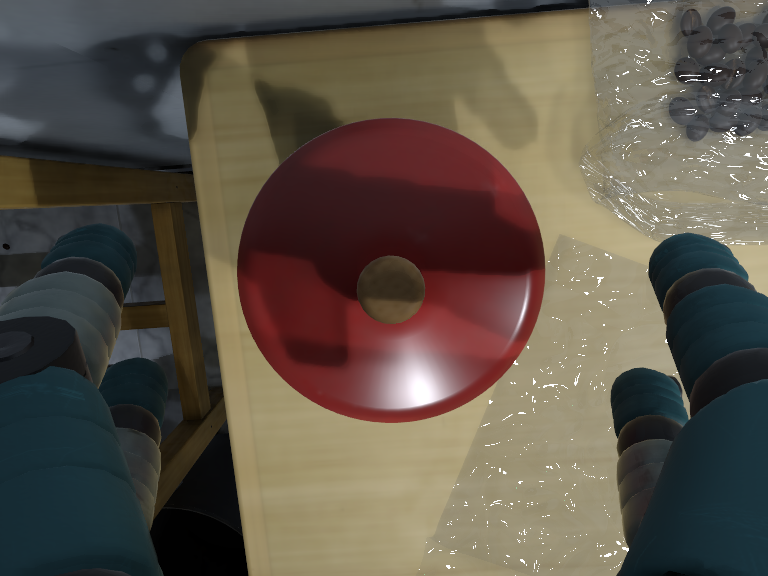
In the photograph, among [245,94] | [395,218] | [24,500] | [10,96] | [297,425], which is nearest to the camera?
[24,500]

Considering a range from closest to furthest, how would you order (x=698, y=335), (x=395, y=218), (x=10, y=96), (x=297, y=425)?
(x=698, y=335), (x=395, y=218), (x=297, y=425), (x=10, y=96)

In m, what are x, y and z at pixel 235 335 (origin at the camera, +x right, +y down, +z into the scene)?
(-0.066, 0.021, 0.231)

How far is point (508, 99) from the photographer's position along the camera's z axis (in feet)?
0.694

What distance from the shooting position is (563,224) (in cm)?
22.0

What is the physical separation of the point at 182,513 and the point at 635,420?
1091 mm

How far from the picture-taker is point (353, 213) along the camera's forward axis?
12.0 cm

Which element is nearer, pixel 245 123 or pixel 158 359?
pixel 245 123

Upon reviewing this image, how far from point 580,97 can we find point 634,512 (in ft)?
0.553

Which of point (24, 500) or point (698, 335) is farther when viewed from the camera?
point (698, 335)

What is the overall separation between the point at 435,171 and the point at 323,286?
37mm

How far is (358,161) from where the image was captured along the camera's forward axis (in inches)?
4.69

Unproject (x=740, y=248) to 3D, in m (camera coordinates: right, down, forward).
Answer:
(0.153, -0.017, 0.222)

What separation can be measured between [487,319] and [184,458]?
28.73 inches

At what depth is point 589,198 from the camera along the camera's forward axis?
0.717 ft

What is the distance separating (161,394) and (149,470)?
27 millimetres

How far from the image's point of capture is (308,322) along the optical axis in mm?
125

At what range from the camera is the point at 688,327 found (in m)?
0.087

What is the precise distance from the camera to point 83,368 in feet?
0.245

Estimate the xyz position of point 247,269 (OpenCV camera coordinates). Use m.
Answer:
(-0.033, -0.004, 0.125)

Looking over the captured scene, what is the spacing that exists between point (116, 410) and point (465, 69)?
17.6cm

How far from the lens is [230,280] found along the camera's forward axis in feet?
0.742

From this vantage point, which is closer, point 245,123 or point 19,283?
point 245,123
